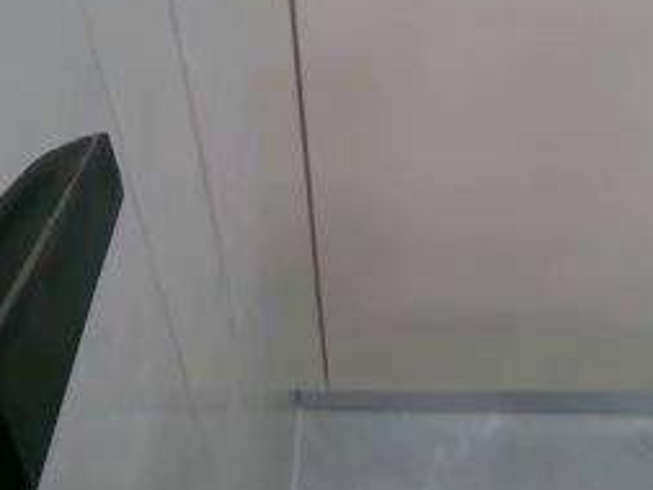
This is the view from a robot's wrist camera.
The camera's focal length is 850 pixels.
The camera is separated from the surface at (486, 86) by 52 cm.
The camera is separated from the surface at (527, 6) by 48 cm.
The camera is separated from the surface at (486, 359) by 74 cm.
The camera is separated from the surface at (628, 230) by 61 cm.
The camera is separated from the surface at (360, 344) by 72 cm.
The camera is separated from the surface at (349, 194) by 59 cm.
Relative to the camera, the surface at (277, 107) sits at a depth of 54 cm.
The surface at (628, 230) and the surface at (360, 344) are 24 cm apart.
